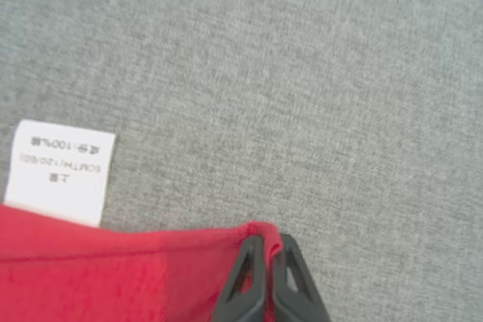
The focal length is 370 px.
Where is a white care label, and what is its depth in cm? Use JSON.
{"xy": [60, 171], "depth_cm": 10.2}
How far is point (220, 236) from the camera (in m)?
0.10
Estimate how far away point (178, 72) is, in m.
0.11
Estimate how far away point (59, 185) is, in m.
0.10
